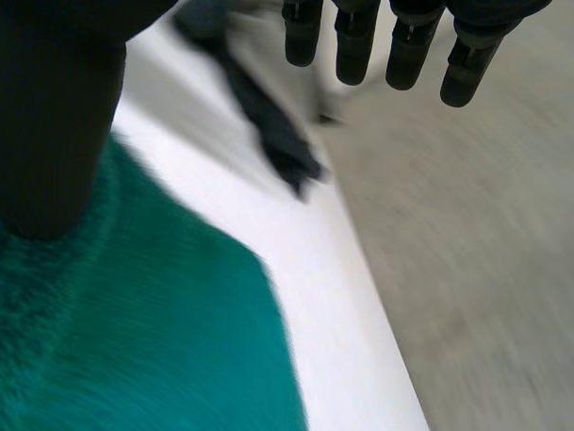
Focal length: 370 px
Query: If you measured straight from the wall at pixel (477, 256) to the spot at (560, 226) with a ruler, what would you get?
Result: Around 13.0 centimetres, point to point.
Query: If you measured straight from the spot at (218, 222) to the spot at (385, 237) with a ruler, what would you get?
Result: Around 48.1 centimetres, point to point.
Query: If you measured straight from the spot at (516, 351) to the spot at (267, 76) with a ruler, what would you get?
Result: Around 54.7 centimetres, point to point.
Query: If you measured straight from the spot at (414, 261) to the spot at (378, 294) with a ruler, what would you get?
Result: Around 9.2 centimetres, point to point.
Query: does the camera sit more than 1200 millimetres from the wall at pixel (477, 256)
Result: No
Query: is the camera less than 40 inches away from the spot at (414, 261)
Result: Yes
